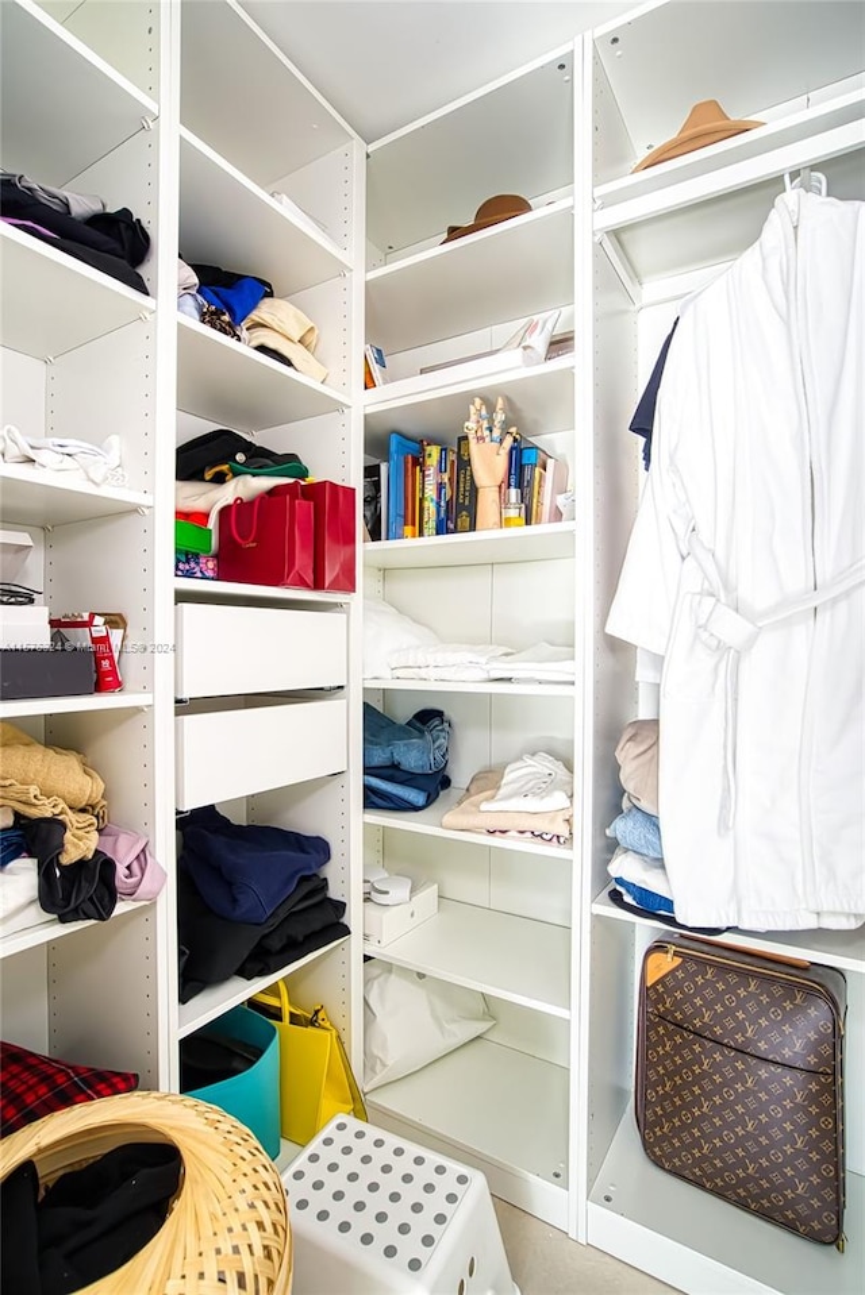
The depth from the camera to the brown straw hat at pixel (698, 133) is 1497 millimetres.
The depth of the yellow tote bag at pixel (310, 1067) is 1763 millimetres.
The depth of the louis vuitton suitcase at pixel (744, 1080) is 1538 millimetres.
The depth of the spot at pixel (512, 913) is 2137 millimetres.
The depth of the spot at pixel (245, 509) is 1645 millimetres.
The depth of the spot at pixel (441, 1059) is 2084 millimetres.
